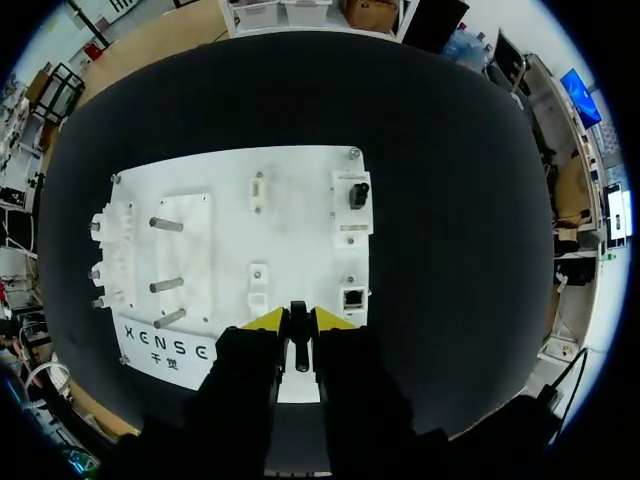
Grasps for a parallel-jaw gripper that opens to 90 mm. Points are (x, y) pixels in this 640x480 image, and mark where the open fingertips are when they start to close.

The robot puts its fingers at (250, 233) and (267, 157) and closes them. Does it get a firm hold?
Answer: Yes

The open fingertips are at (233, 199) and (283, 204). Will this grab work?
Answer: Yes

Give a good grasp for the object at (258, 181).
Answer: [[241, 195], [277, 195]]

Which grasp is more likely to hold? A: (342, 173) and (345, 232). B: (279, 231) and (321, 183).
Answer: A

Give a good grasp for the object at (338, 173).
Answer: [[316, 202], [385, 204]]

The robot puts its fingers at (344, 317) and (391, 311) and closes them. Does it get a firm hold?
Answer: No

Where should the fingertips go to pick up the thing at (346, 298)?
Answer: [[324, 298], [375, 294]]

